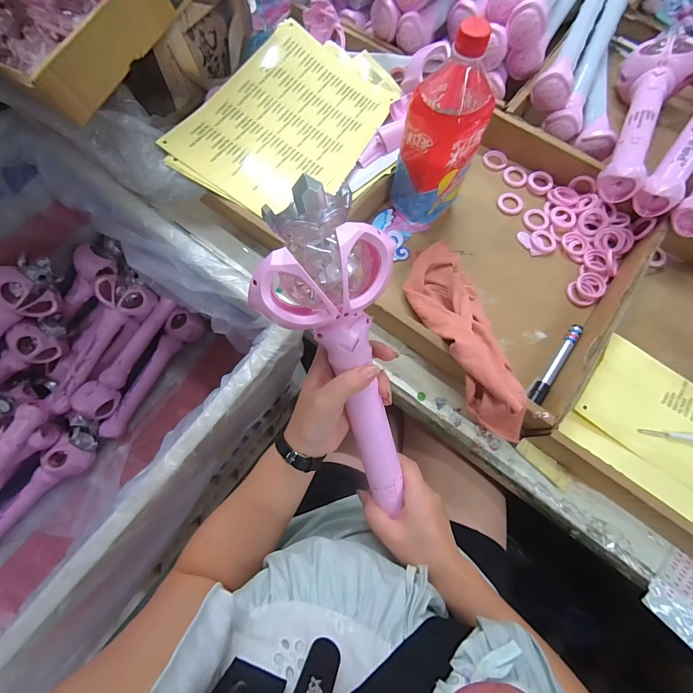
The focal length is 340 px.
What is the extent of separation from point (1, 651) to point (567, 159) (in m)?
0.88

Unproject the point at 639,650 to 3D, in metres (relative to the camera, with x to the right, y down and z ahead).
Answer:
(0.572, 0.594, 0.656)

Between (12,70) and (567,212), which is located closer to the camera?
(12,70)

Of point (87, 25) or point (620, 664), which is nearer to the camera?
point (87, 25)

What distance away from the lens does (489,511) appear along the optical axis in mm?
470

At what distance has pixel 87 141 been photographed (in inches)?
16.63

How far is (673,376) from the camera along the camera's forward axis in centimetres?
42.2

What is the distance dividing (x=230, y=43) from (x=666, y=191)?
634 mm

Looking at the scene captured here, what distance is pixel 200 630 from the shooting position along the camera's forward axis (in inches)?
6.34

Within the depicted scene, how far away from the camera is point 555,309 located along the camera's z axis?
0.46 meters

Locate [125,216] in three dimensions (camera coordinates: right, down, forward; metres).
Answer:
(-0.323, -0.189, 0.490)

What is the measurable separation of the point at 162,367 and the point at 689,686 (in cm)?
119.8

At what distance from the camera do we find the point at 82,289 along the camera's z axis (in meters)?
0.75

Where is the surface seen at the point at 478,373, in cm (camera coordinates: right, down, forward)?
(14.0, 2.8, 35.7)

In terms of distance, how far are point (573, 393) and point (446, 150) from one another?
30.3cm

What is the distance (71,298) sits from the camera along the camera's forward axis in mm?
746

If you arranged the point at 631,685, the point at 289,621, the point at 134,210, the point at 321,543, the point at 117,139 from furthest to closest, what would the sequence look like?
the point at 631,685 → the point at 134,210 → the point at 117,139 → the point at 321,543 → the point at 289,621

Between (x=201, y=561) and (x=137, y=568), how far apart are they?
0.594ft

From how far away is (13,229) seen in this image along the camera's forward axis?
0.62m

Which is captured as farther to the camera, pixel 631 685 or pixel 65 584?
pixel 631 685

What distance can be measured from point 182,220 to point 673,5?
3.206ft

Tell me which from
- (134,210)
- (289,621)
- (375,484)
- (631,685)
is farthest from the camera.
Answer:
(631,685)

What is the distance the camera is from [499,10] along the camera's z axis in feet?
1.65
